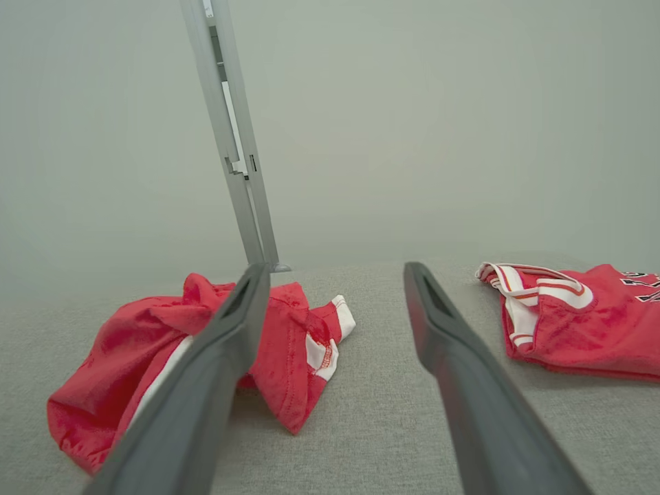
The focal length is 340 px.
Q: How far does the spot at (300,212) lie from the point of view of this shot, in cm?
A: 75.8 cm
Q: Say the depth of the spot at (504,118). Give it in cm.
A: 66.6 cm
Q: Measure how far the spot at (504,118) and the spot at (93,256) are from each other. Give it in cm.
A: 98.1 cm
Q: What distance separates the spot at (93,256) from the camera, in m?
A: 0.820 m
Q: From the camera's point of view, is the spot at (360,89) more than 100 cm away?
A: No
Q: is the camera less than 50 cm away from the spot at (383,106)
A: No
